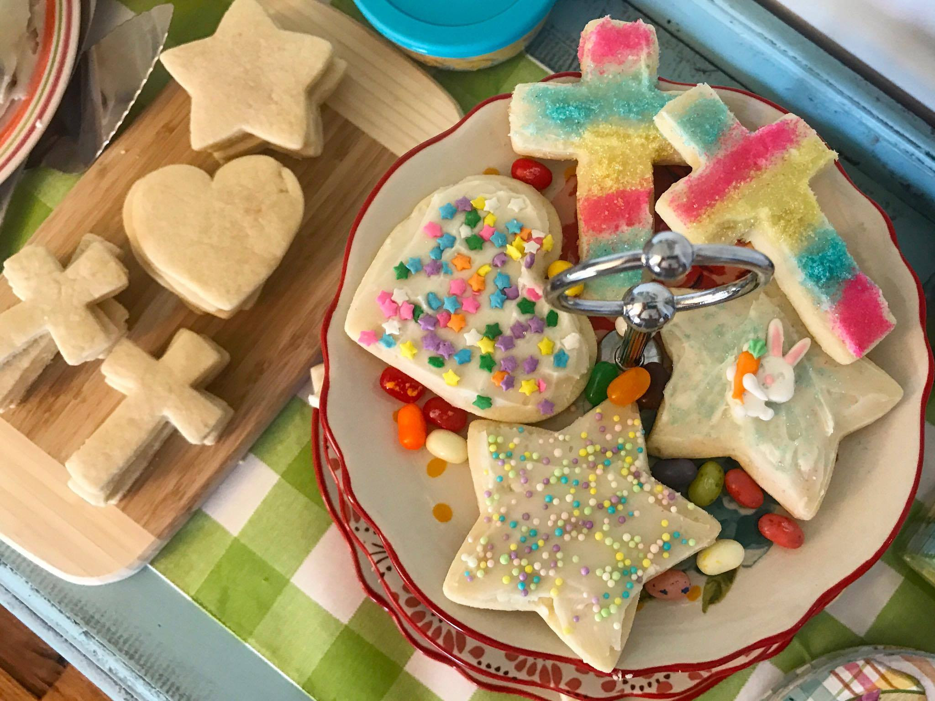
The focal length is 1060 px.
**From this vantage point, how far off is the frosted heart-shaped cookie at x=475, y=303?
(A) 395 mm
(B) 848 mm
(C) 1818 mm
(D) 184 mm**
A

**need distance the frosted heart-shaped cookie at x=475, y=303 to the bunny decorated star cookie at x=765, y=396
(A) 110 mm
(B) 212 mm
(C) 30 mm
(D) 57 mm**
A

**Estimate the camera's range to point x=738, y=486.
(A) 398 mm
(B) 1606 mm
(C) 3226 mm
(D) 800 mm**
A

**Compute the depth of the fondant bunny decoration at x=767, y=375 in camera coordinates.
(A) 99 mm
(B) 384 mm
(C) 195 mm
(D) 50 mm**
B

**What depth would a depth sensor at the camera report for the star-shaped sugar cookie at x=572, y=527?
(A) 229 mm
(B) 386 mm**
B

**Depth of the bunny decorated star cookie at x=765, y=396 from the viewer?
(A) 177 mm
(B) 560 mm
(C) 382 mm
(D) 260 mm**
C

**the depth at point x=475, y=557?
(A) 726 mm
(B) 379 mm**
B

